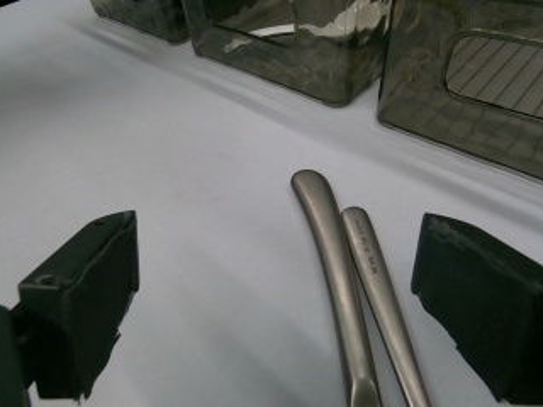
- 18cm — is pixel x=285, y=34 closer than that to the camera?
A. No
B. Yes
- A
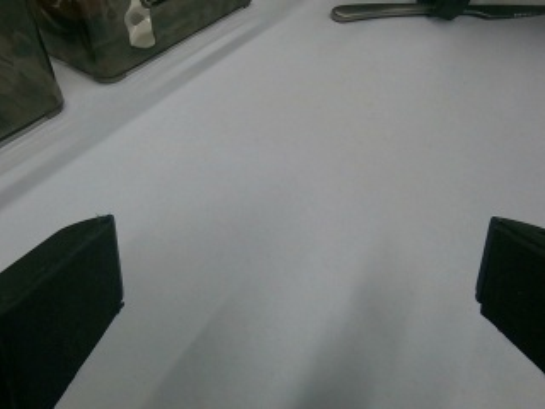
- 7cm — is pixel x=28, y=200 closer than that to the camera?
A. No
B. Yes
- A
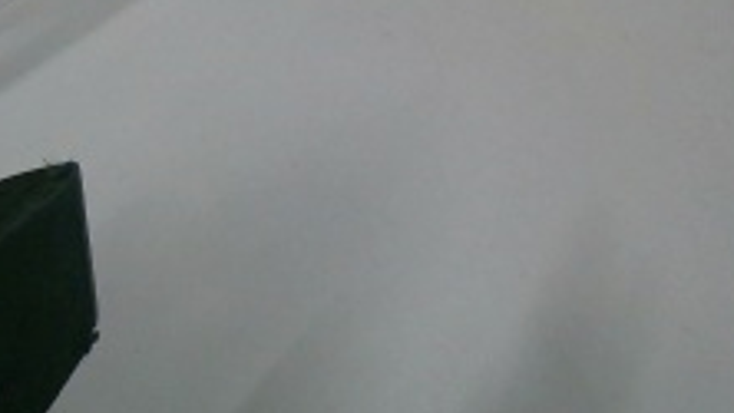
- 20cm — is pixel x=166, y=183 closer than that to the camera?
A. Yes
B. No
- A
